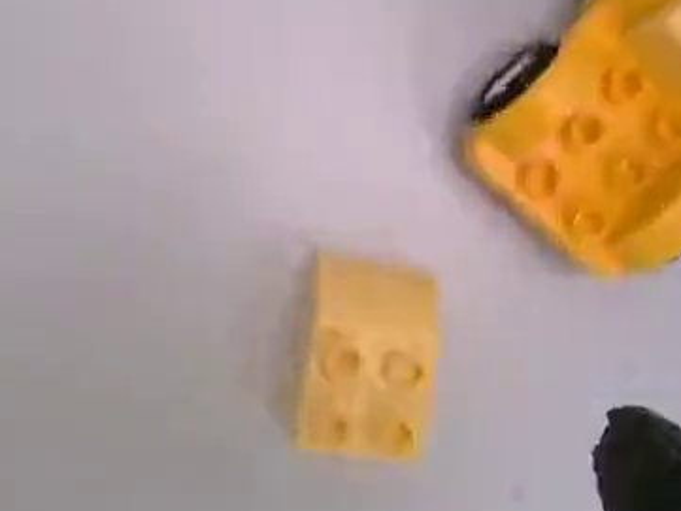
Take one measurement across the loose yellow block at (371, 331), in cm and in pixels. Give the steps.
True size ≈ 4.9 cm
Opposite edges: (355, 454), (381, 263)
Size in pixels = √((381 − 355)² + (454 − 263)²) = 193 px
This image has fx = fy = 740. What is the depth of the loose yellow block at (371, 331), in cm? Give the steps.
Distance = focal length × true size / size in pixels = 740 × 4.9 / 193 = 18.8 cm
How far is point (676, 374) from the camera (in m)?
0.21
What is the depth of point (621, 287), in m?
0.21
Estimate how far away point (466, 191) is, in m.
0.20
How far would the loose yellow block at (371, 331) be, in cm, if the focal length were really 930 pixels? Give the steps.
Distance = focal length × true size / size in pixels = 930 × 4.9 / 193 = 23.6 cm
